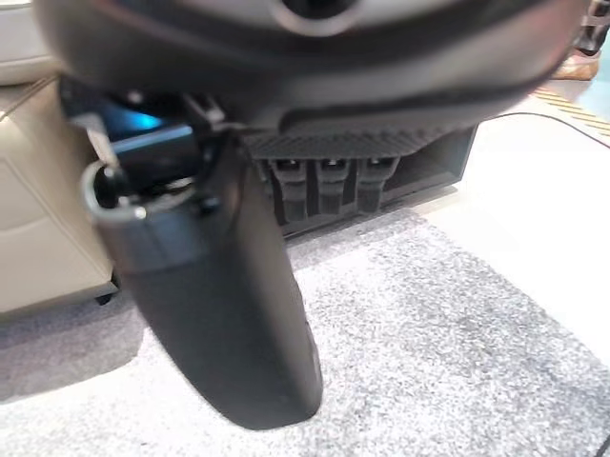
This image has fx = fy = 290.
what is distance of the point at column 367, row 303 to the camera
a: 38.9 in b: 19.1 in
b

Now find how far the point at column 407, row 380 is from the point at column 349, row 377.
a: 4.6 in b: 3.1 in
b

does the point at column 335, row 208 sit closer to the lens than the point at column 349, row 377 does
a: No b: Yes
b

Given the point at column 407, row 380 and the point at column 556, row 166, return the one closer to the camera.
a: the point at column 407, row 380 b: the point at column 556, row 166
a

